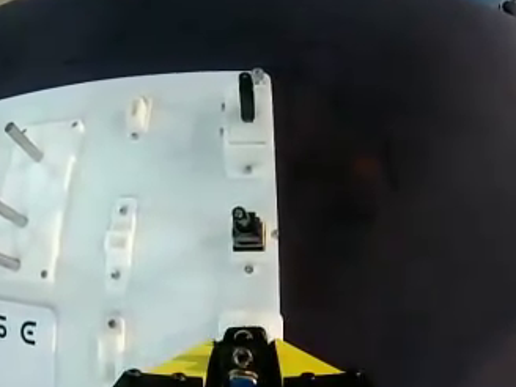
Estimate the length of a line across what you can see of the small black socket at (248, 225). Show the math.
Real size ≈ 2.0 cm
Edges: (248, 211), (248, 250)
Size in the image = 250 - 211 = 39 px
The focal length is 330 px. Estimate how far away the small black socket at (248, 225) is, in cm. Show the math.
Distance from the camera = focal length * real size / size in the image = 330 * 2.0 / 39 = 16.9 cm
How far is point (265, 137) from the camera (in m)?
0.19
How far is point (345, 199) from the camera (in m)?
0.21
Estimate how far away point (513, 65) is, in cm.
27.3
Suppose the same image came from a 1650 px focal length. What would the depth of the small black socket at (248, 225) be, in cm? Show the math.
Distance from the camera = focal length * real size / size in the image = 1650 * 2.0 / 39 = 84.6 cm
